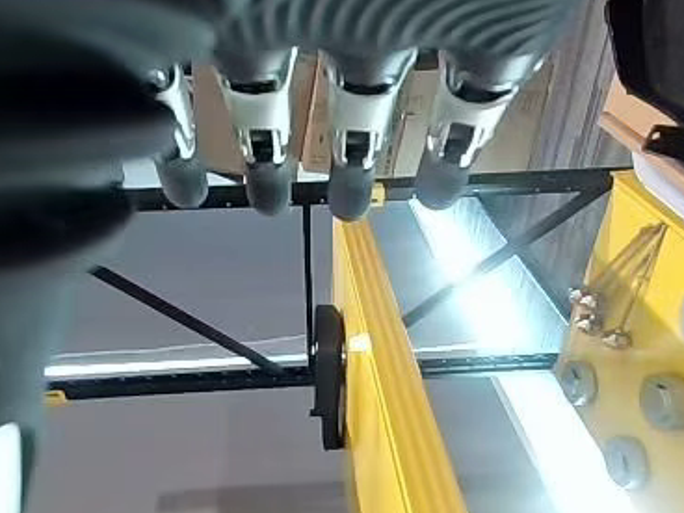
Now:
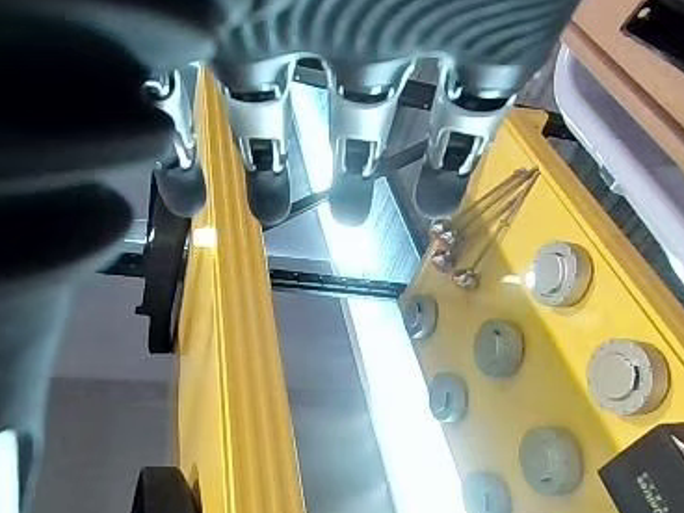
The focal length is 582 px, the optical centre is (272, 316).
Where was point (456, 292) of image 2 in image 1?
[609, 353]
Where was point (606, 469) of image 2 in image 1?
out of view
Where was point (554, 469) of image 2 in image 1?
out of view
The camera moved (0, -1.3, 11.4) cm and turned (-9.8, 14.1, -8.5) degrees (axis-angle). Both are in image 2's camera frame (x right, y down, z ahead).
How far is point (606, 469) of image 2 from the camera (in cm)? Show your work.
Same point in image 1: out of view, so can't triangulate
Depth by eye ≈ 64.0 cm
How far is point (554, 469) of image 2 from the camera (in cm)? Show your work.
Same point in image 1: out of view, so can't triangulate
Depth by eye ≈ 74.2 cm
